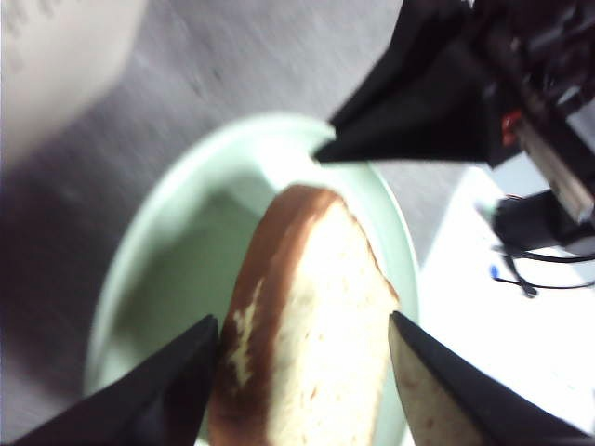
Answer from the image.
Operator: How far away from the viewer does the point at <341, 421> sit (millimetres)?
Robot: 142 mm.
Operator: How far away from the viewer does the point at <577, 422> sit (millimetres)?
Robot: 490 mm.
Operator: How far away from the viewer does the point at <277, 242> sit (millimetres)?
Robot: 125 mm.
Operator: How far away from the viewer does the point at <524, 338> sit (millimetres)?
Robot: 474 mm.
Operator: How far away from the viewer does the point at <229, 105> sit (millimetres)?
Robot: 339 mm.
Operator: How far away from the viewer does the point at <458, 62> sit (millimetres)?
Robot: 162 mm.
